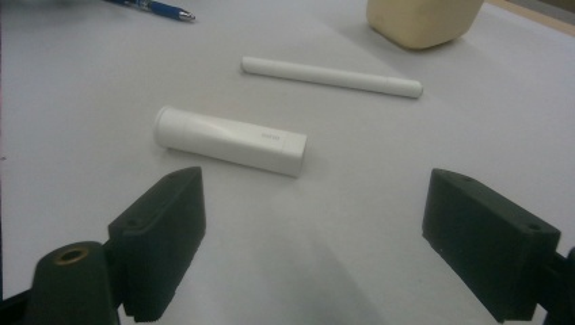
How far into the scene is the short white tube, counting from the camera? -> 170 millimetres.
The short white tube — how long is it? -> 89 millimetres.
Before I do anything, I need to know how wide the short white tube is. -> 24 millimetres.
